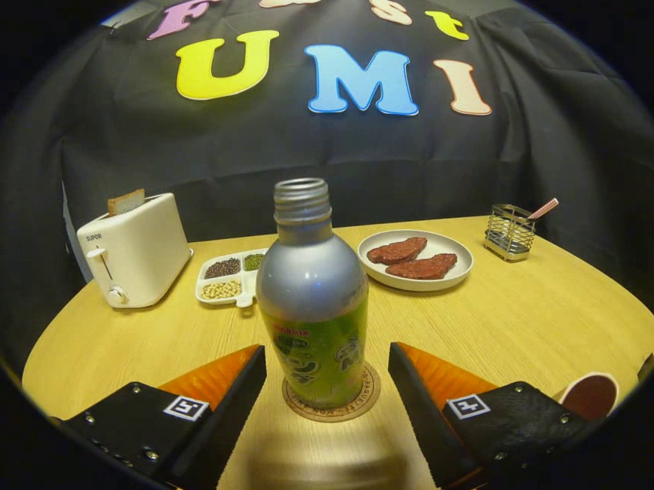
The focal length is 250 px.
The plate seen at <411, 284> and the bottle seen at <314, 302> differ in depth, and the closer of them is the bottle.
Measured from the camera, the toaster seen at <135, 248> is 26.6 centimetres away.
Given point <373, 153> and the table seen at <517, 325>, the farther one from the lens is point <373, 153>.
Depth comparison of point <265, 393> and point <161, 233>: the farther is point <161, 233>.
